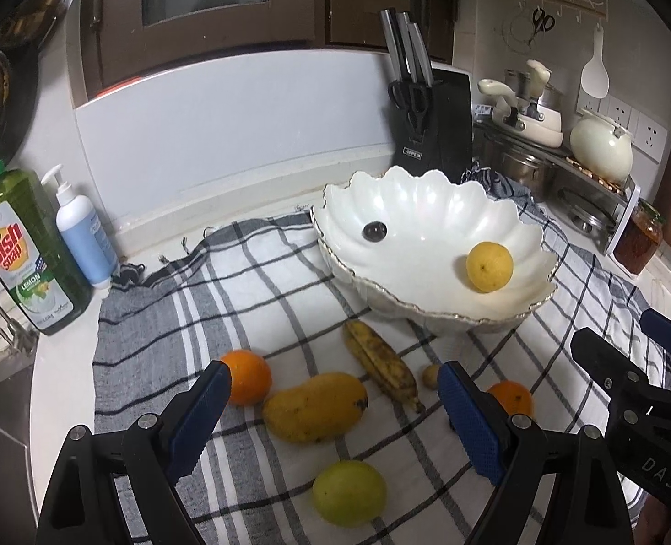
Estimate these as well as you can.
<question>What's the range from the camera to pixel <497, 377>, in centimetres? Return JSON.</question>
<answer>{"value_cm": 22.0}</answer>
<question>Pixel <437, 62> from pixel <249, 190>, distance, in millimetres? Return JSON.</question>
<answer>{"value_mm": 510}</answer>
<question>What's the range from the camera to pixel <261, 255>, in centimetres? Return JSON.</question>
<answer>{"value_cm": 34.8}</answer>
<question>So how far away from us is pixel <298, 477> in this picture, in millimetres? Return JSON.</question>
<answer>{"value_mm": 162}</answer>
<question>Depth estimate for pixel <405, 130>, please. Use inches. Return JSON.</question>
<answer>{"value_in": 17.9}</answer>
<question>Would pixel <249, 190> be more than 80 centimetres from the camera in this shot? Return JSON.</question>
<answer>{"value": false}</answer>
